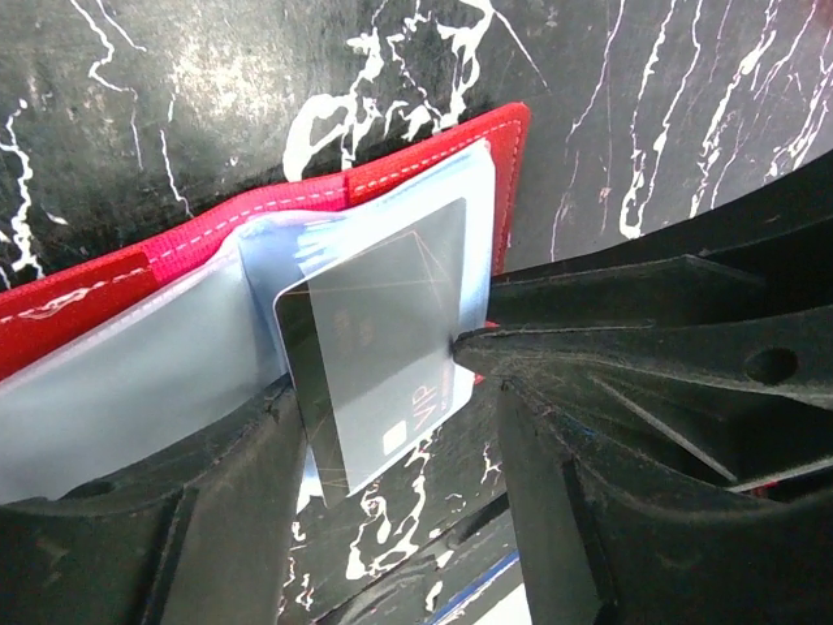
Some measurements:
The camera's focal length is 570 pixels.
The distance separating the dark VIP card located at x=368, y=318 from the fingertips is 2.5 centimetres.
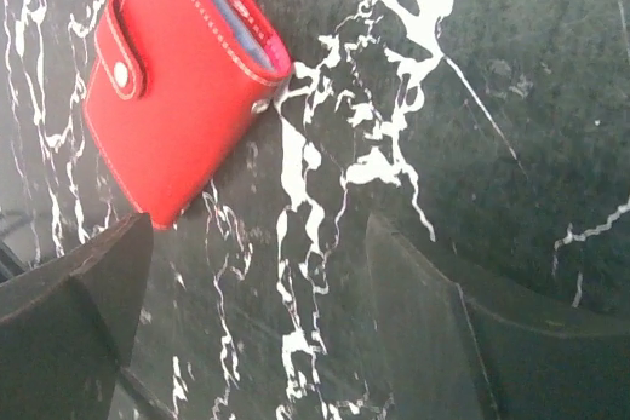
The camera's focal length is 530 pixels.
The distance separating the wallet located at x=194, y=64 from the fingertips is 6.3 centimetres.
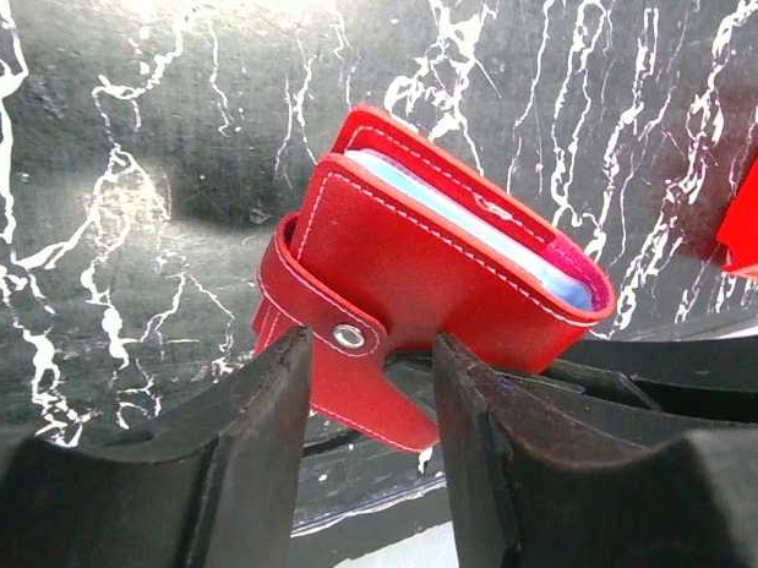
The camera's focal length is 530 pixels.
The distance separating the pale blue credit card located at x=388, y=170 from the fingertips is 5.0 centimetres.
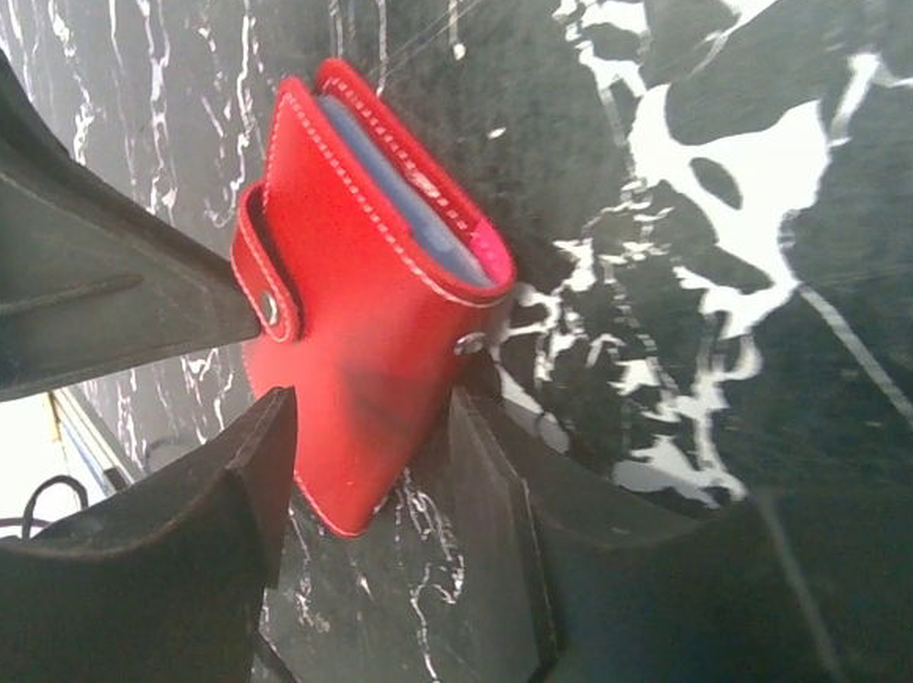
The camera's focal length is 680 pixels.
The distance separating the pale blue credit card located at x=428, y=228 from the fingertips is 4.1 centimetres.
